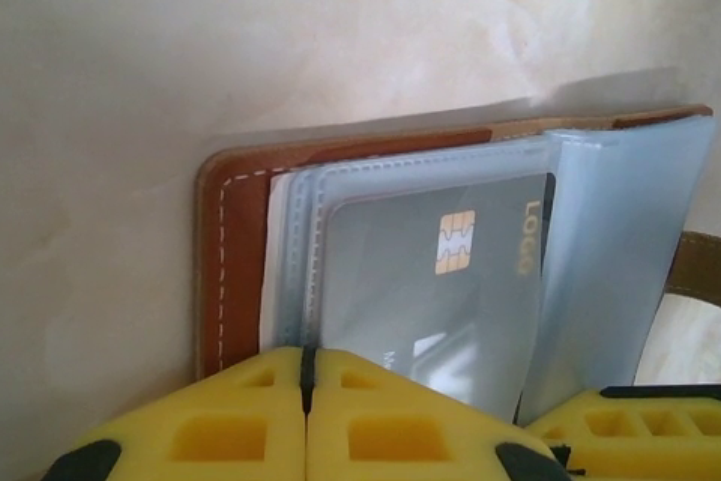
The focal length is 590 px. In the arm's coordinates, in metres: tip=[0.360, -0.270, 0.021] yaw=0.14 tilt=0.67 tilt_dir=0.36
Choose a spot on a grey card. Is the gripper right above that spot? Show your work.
Grey card: pixel (430, 272)
Where the gripper would land: (282, 358)
Gap right in the picture ≈ 0.026 m
Gap up in the picture ≈ 0.012 m
Picture right, in the arm's axes = (cos(yaw), sin(yaw)) = (cos(0.14), sin(0.14)) = (0.990, 0.140)
Picture up, in the arm's axes = (-sin(yaw), cos(yaw)) = (-0.140, 0.990)
Move = gap right × picture right + gap up × picture up = 0.026 × (0.990, 0.140) + 0.012 × (-0.140, 0.990) = (0.024, 0.016) m
New position = tip + move = (0.360, -0.270) + (0.024, 0.016) = (0.384, -0.254) m
Distance to move = √(0.024² + 0.016²) = 0.029 m
Lined up (within 0.02 m)? 0.029 ≥ 0.02, so no
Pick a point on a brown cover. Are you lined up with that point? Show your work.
Brown cover: pixel (233, 181)
Where the gripper would land: (282, 358)
Gap right in the picture ≈ -0.010 m
Gap up in the picture ≈ 0.035 m
Picture right, in the arm's axes = (cos(yaw), sin(yaw)) = (cos(0.14), sin(0.14)) = (0.990, 0.140)
Picture up, in the arm's axes = (-sin(yaw), cos(yaw)) = (-0.140, 0.990)
Move = gap right × picture right + gap up × picture up = -0.010 × (0.990, 0.140) + 0.035 × (-0.140, 0.990) = (-0.015, 0.033) m
New position = tip + move = (0.360, -0.270) + (-0.015, 0.033) = (0.345, -0.237) m
Distance to move = √((-0.015)² + 0.033²) = 0.036 m
Lined up (within 0.02 m)? 0.036 ≥ 0.02, so no
